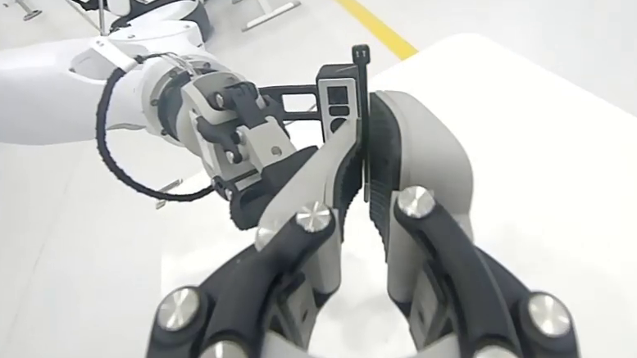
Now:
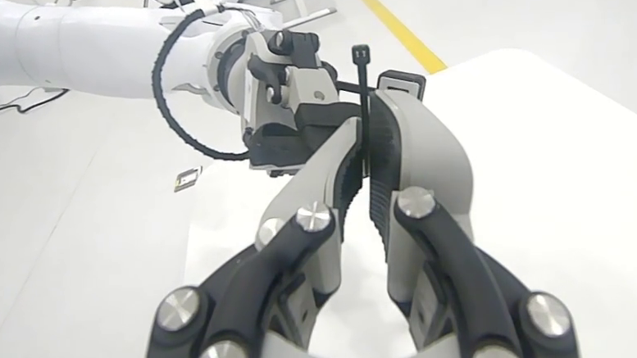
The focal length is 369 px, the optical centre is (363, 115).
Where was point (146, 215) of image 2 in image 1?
[130, 235]
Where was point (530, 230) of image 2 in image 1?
[489, 216]
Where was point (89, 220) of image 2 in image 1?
[72, 248]
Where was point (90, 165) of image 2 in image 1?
[65, 192]
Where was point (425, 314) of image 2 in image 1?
on the gripper
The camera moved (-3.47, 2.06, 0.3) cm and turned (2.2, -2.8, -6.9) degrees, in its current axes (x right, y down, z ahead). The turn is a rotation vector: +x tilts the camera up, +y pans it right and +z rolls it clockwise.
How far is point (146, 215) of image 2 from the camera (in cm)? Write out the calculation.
Same point in image 1: (130, 235)
Lens distortion: small
Corrected for the turn = (130, 235) rotated by (-2.2, 2.8, 6.9) degrees = (139, 220)
Parallax in x = 139 − 146 = -7 px, too small to triangulate
Estimated depth ≈ 165.1 cm
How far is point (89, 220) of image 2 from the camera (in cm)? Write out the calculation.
Same point in image 1: (72, 248)
Lens distortion: small
Corrected for the turn = (72, 248) rotated by (-2.2, 2.8, 6.9) degrees = (83, 225)
Parallax in x = 83 − 89 = -6 px, too small to triangulate
Estimated depth ≈ 170.8 cm
